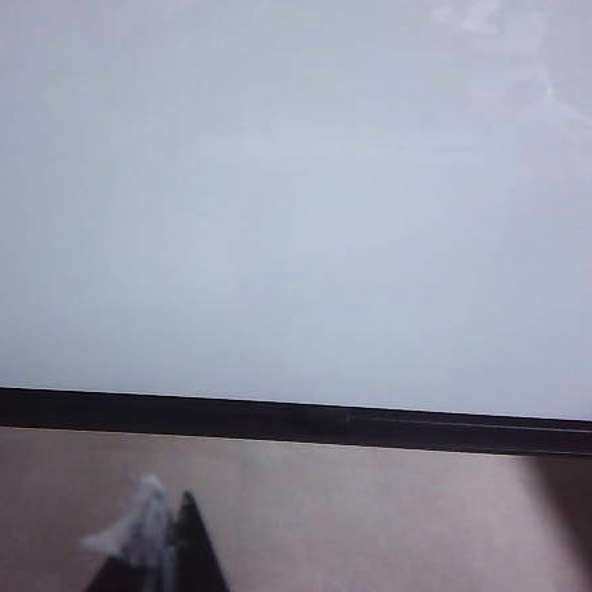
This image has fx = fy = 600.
To center on the whiteboard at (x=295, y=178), the arm must translate right.
The remaining forward travel before the fingers are even with the whiteboard is 29.4 centimetres.
